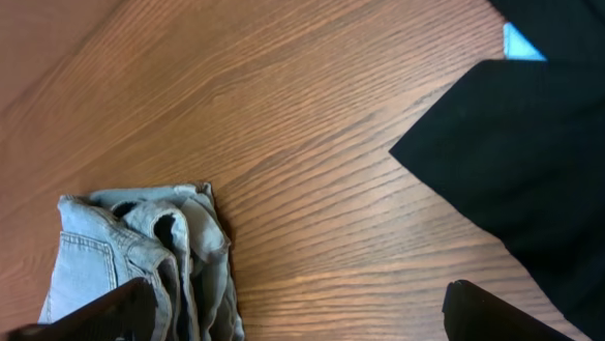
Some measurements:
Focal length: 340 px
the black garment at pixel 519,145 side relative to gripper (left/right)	right
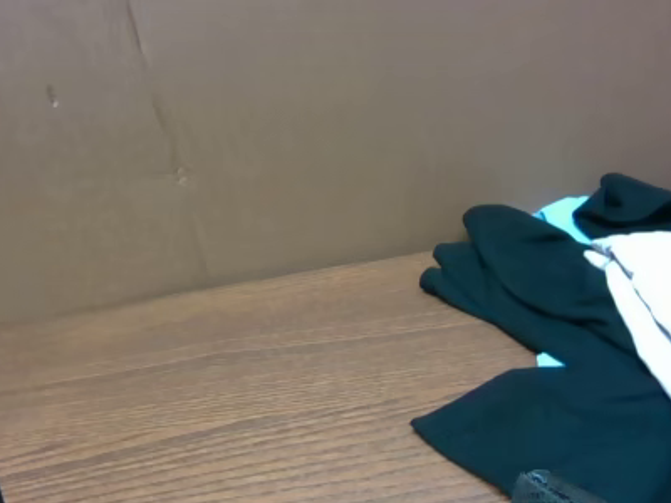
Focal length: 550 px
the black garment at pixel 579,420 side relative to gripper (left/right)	right
